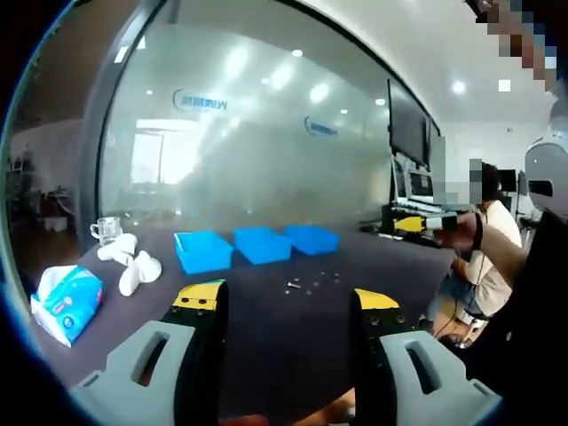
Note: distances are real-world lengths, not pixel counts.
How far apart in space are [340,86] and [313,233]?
0.965 metres

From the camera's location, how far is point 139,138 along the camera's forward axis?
1.657ft

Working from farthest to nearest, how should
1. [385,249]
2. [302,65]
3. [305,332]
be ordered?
[302,65] > [385,249] > [305,332]

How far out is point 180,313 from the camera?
67mm

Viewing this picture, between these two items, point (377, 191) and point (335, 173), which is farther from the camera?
point (377, 191)

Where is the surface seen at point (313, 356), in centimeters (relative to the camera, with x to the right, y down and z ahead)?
(2.9, 18.0, 16.9)

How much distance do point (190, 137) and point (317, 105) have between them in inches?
26.86

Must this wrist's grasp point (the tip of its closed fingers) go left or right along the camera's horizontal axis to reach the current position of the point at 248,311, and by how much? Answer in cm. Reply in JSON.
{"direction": "left", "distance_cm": 6.2}

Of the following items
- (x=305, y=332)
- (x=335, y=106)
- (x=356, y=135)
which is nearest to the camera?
(x=305, y=332)

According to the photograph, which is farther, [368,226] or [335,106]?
[335,106]

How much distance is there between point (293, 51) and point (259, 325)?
1182 mm

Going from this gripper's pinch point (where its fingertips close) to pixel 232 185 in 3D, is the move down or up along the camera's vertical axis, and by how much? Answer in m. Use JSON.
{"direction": "up", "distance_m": 0.131}

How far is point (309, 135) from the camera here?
3.029 feet

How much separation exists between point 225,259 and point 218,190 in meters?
0.397

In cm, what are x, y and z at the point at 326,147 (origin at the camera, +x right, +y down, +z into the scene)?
(20.2, -31.5, 99.7)

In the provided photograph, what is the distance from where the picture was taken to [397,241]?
670 millimetres

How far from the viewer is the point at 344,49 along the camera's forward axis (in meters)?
1.019

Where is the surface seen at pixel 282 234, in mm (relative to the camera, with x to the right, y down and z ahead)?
(-28, 121, 759)

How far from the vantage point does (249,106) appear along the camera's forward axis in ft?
2.399

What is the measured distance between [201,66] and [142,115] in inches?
12.63

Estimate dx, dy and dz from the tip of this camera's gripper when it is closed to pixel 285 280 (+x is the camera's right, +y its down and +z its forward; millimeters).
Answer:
(-6, 107, 244)

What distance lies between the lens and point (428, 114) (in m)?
2.209

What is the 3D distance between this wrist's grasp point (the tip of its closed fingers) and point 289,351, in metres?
0.138

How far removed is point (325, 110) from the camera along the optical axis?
3.170ft

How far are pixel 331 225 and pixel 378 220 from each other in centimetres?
62.8

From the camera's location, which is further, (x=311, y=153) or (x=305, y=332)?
(x=311, y=153)

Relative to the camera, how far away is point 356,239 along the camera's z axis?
0.716 m
